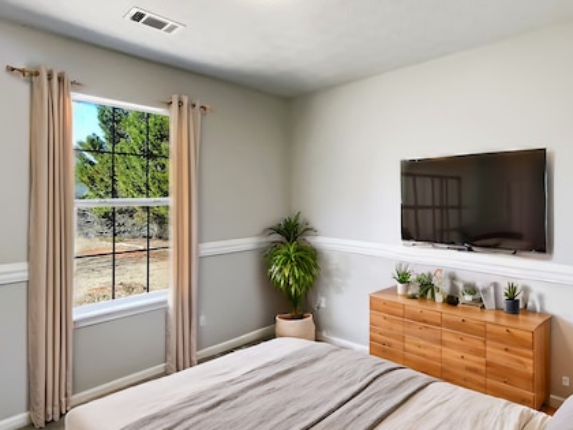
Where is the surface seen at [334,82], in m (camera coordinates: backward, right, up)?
(-3.84, 0.53, 1.38)

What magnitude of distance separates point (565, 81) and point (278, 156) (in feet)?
9.46

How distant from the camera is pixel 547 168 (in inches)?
97.5

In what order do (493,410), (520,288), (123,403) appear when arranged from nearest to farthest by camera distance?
(493,410), (123,403), (520,288)

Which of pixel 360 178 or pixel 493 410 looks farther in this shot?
pixel 360 178

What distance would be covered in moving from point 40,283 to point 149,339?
104 centimetres

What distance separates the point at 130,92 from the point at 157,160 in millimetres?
624

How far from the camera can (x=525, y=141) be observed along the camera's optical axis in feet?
8.45

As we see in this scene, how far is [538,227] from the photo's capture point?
8.14 ft

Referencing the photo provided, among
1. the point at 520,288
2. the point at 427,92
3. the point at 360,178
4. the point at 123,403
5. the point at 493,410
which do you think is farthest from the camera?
the point at 360,178

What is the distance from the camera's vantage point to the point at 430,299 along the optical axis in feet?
9.99

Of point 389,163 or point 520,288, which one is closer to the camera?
point 520,288

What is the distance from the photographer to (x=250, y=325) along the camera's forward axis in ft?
13.8

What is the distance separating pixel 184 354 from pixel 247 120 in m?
2.38

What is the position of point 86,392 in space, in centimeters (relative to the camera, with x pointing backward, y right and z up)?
(-320, -151, -136)

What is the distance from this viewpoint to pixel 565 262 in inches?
95.0

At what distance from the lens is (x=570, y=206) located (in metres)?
2.38

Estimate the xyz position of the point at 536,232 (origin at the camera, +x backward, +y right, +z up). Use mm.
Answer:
(-2490, 1795, -127)

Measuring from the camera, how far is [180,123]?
139 inches

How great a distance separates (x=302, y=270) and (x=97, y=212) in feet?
6.18

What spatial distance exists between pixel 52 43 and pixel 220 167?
1.61 metres

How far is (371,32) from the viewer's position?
2639 mm

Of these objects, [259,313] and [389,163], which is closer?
[389,163]
